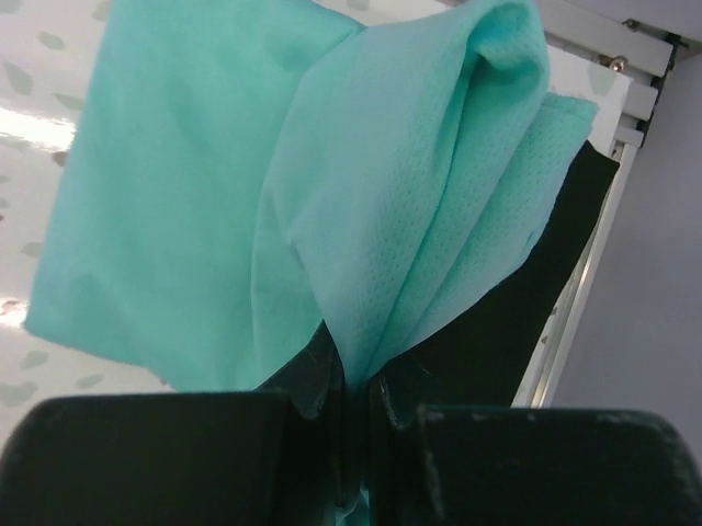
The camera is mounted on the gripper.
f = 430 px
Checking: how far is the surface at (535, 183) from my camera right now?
The camera is 9.7 centimeters from the surface at (535, 183).
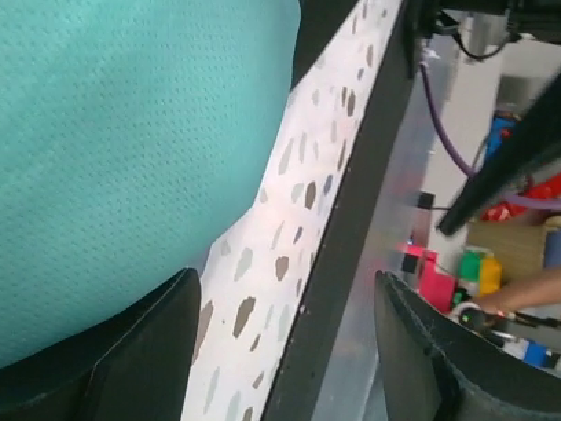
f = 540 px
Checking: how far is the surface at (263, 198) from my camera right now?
The camera is 20.3 centimeters from the surface at (263, 198).
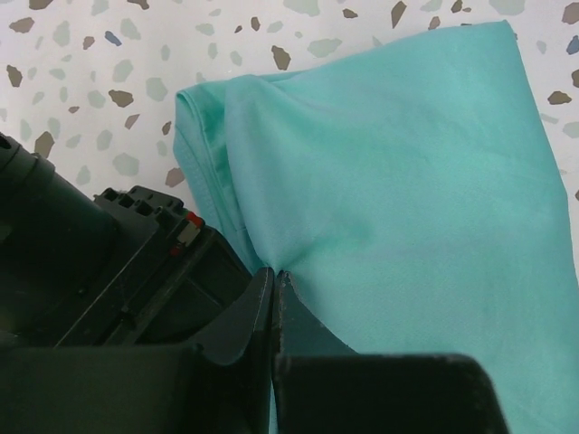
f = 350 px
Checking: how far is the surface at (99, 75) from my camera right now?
The camera is 25.8 centimeters from the surface at (99, 75).
